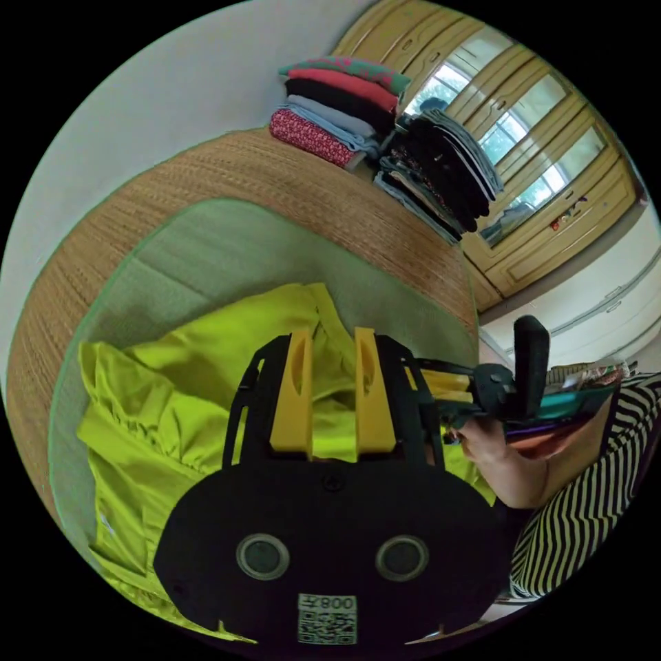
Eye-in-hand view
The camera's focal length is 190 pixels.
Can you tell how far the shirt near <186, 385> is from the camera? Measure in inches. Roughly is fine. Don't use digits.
Six inches.
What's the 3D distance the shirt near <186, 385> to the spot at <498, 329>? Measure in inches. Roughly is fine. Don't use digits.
Sixty-nine inches.
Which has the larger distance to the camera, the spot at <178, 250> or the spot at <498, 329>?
The spot at <498, 329>.
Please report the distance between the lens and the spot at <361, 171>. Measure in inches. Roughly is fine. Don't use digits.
Nineteen inches.
